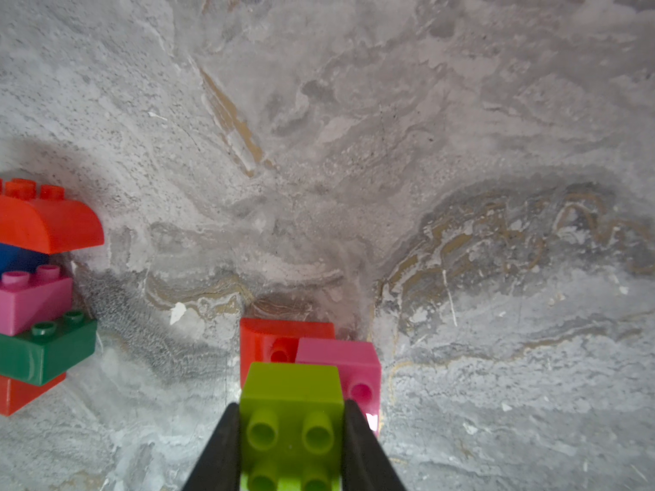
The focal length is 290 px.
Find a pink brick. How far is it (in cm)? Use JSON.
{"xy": [4, 305], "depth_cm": 13.1}
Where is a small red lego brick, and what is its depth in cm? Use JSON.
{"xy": [50, 224], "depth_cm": 12.7}
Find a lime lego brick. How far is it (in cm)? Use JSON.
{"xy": [291, 403], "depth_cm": 8.1}
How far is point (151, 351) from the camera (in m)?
0.16
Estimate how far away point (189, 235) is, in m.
0.15
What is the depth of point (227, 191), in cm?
14.3
